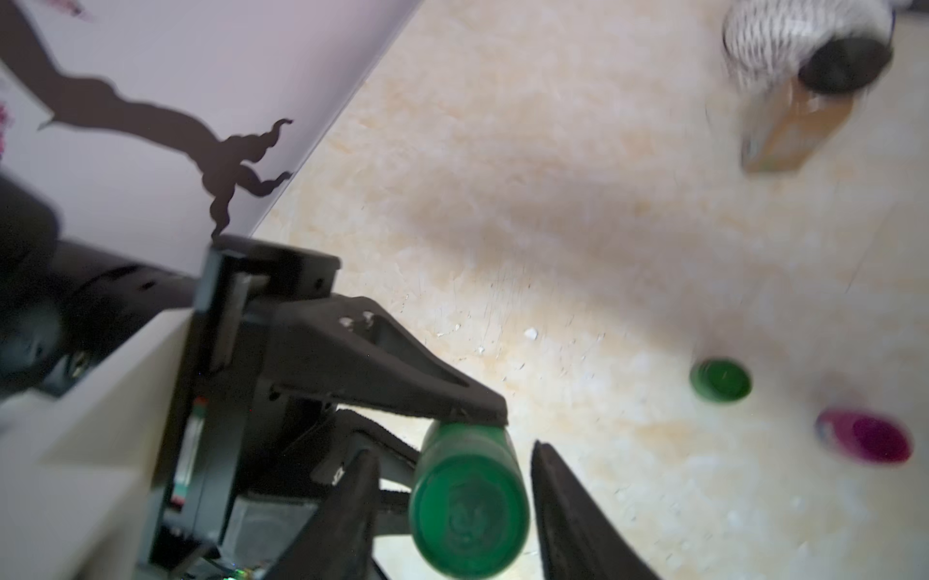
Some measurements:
fingertip-to-lid @ (467, 517) lateral offset ... right by 3 mm
the lid @ (467, 517) height off gripper centerline, wrist view ... down by 3 mm
gripper line-up move for the green paint jar @ (462, 439) ... right by 2 mm and up by 8 mm
